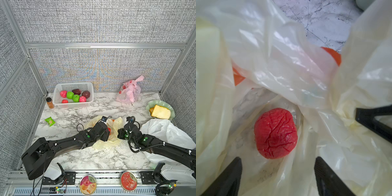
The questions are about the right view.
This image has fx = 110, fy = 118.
Please tell me the depth of the apple seen at (x=275, y=133) as seen from the camera. In millimetres, please.

137 mm

How far does the surface at (x=283, y=180) lie from the point of view of this shot in millimetres?

169 mm

how far is the surface at (x=244, y=162) from the surface at (x=332, y=174) in real life
In millimetres, please.

140 mm

I'd like the distance from the camera to the surface at (x=269, y=178). In millimetres, please.

163 mm

How far is the surface at (x=236, y=164) from where the picture was taken in millimetres?

75 mm

Of the two, the surface at (x=332, y=174) and the surface at (x=298, y=123), which is closest to the camera?

the surface at (x=332, y=174)

What is the true 3D distance from the apple seen at (x=275, y=133) to the surface at (x=236, y=164) in millimetres?

65 mm

From where this photo was taken, how far away is the surface at (x=244, y=162) in millimetres?

159 mm

